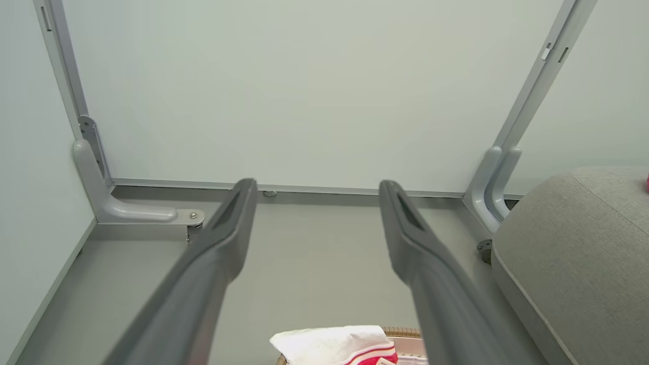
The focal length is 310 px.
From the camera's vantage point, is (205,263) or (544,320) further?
(544,320)

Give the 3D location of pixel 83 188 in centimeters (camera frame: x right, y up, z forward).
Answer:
(-45.0, -1.2, 53.9)

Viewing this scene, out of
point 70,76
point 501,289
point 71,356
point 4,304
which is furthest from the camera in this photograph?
point 501,289

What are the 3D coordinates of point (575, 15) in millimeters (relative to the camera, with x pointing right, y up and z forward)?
(545, 363, 651)

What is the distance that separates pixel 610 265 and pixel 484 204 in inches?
16.40

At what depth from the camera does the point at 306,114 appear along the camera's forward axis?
676mm

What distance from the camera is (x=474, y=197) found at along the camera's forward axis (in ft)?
2.888

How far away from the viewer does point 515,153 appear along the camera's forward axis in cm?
83.6

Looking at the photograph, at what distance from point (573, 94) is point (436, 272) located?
94.6 cm

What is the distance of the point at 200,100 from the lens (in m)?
0.618

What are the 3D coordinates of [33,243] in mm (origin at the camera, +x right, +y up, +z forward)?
(-428, -91, 416)

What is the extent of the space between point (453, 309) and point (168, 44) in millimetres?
643

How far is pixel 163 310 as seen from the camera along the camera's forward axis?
0.060 metres

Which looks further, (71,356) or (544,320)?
(544,320)

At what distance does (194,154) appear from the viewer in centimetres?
68.9

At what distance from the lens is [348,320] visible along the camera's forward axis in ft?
1.989

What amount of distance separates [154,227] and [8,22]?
0.440 m

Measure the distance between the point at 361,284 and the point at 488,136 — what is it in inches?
19.56

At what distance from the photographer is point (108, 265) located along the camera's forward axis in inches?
23.81

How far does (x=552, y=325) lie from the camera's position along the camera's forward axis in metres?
0.532

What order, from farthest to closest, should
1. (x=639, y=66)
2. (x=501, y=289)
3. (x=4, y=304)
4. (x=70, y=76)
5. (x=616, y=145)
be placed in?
(x=616, y=145), (x=639, y=66), (x=501, y=289), (x=70, y=76), (x=4, y=304)

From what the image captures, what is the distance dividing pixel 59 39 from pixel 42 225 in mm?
332

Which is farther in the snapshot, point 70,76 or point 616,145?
point 616,145
